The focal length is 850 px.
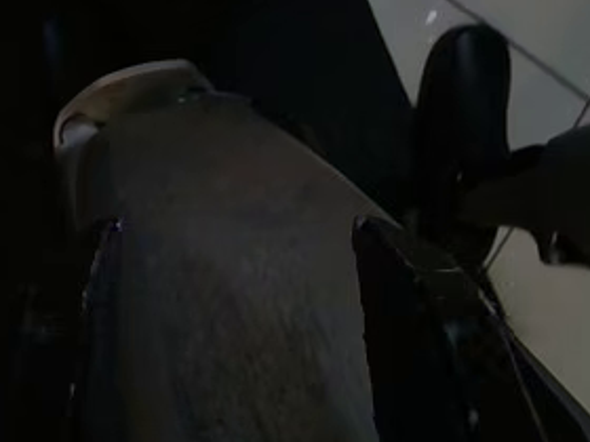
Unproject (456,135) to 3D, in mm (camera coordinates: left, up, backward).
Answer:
(-112, 61, -611)

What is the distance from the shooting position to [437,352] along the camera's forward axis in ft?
0.283

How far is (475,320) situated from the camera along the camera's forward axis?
0.088 meters

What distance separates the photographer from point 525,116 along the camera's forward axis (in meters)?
0.731

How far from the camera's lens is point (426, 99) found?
653 mm

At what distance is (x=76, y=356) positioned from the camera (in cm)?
8.0

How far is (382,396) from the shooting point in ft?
0.337

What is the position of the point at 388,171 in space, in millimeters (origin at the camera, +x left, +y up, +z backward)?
(-75, 42, -704)

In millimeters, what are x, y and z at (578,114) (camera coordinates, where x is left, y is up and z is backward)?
(-238, 92, -744)

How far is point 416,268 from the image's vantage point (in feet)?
0.315

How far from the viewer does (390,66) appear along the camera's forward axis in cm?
68.2

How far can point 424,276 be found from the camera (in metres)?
0.094
